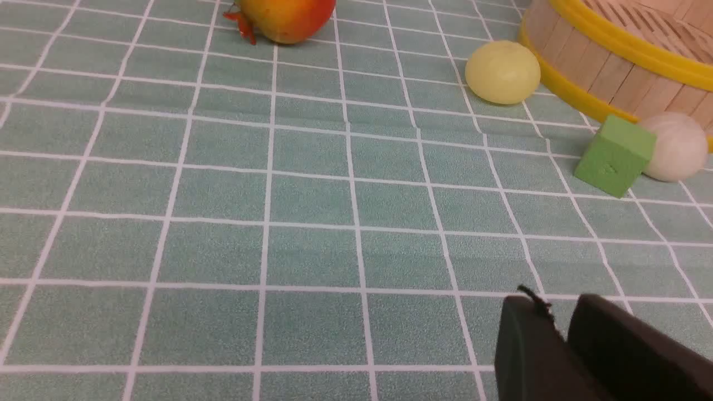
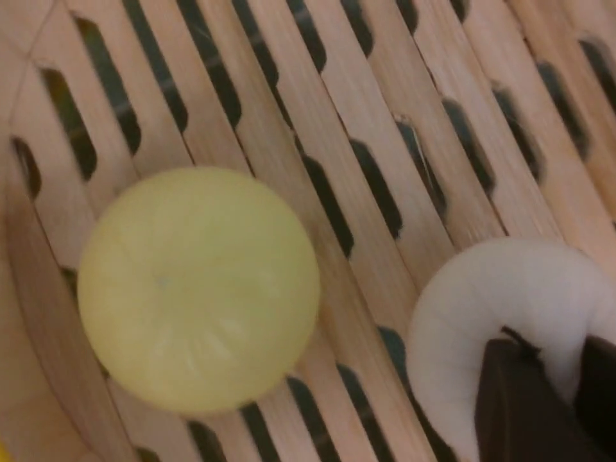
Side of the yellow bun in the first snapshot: right.
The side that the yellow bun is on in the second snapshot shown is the left.
